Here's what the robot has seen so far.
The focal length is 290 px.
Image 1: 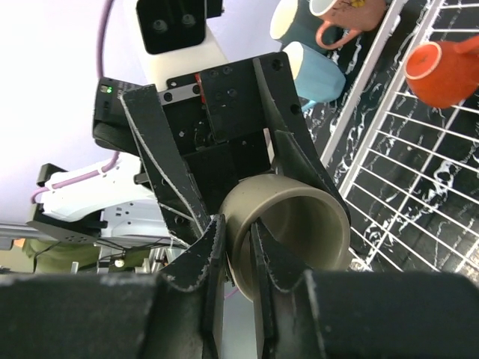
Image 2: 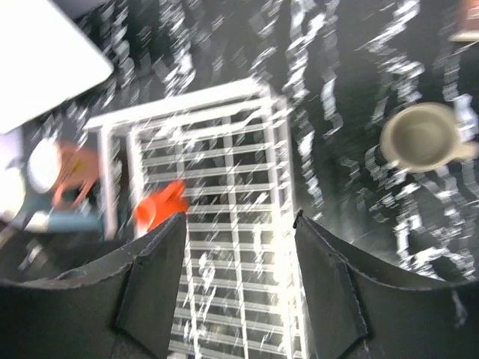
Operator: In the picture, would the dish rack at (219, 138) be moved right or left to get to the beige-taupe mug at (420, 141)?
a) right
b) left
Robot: a
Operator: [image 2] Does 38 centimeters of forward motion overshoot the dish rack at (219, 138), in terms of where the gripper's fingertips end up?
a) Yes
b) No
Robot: a
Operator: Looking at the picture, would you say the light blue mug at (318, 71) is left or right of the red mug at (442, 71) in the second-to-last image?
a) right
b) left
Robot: b
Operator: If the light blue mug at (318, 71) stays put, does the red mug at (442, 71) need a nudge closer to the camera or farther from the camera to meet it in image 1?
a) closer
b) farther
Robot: b
